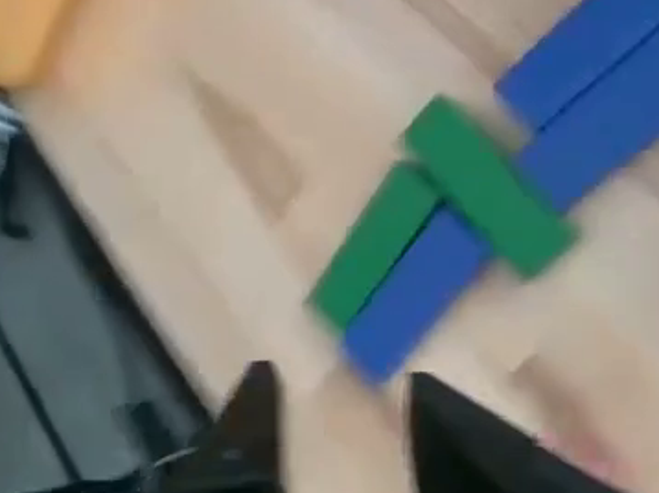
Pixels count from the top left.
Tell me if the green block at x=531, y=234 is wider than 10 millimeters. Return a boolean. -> true
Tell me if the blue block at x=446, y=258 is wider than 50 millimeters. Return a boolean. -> false
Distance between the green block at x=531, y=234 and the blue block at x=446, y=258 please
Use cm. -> My estimate is 3.3 centimeters.
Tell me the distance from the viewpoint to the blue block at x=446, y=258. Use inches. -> Looks like 8.9 inches.
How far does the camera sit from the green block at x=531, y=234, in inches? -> It's roughly 8.1 inches from the lens.
